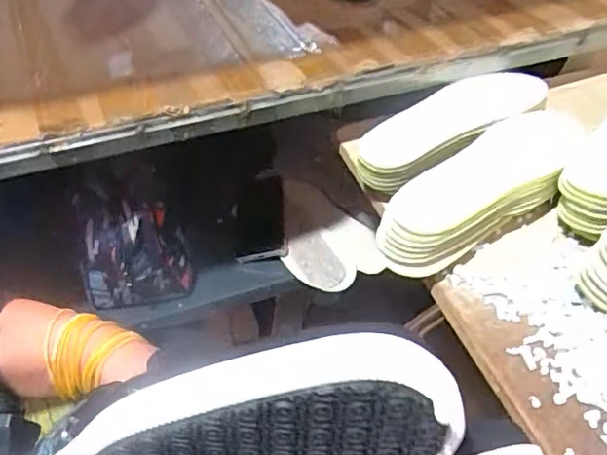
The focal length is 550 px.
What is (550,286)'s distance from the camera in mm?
502

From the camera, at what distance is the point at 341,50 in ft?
2.134

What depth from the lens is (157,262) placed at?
2.311 ft

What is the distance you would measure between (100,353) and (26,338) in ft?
0.166

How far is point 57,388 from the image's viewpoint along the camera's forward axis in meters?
0.320

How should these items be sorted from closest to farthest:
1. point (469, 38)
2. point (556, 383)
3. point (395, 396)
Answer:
point (395, 396) < point (556, 383) < point (469, 38)

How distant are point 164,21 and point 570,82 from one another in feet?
1.775

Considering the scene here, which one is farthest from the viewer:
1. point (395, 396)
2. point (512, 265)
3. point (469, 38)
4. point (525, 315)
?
point (469, 38)

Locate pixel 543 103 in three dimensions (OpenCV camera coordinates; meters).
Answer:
(0.258, -0.129, 0.638)

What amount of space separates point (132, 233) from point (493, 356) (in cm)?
43.7

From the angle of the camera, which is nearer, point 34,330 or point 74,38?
point 34,330

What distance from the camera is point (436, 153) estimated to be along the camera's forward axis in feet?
1.871

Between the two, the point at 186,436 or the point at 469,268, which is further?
the point at 469,268

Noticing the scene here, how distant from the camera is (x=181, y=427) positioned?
183 millimetres

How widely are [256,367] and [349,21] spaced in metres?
0.653

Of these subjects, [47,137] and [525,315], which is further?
[47,137]

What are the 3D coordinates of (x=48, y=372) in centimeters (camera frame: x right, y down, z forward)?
(-15.6, 8.9, 31.5)

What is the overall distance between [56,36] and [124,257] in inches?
12.18

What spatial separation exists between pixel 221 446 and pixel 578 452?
0.314 metres

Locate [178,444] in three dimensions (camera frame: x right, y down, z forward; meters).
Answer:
(-0.046, 0.080, 0.189)

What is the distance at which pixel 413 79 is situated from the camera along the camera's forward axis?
65.5 centimetres

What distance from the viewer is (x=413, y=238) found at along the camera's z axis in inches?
19.67

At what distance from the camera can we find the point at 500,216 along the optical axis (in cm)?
53.0
